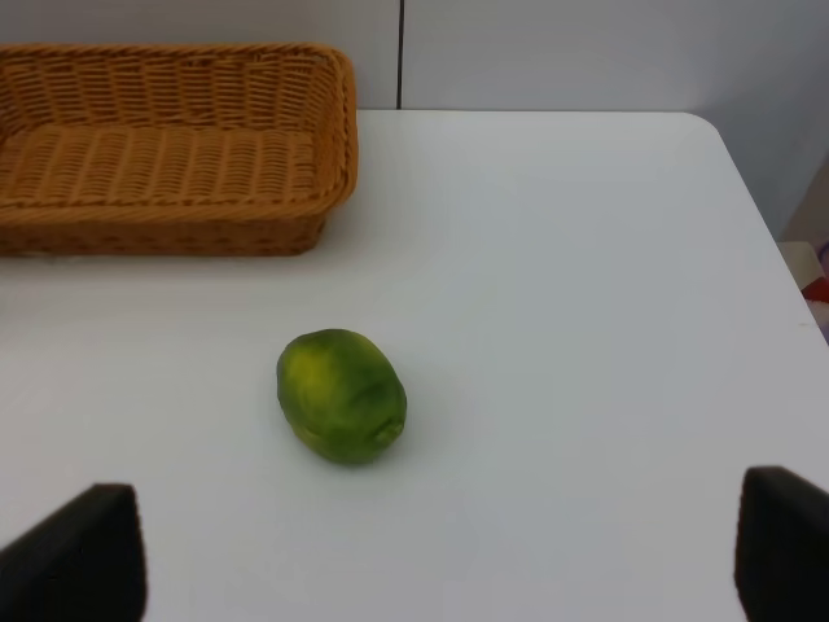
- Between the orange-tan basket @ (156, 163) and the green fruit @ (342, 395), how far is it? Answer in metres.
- 0.299 metres.
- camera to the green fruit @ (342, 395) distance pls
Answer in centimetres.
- 39.2 centimetres.
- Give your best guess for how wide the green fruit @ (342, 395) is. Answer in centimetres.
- 6.1 centimetres.
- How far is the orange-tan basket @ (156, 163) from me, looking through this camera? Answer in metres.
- 0.593 metres.
